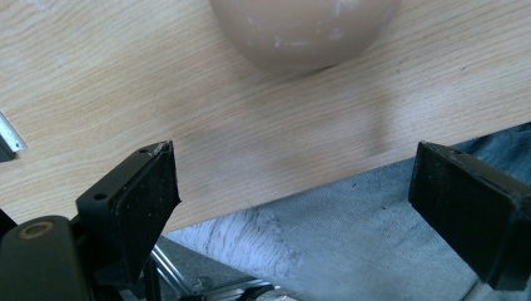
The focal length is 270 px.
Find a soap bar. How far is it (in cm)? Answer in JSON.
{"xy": [293, 34], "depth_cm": 7.0}
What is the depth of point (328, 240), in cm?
18.7
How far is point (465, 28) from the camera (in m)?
0.090
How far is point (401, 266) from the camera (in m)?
0.188
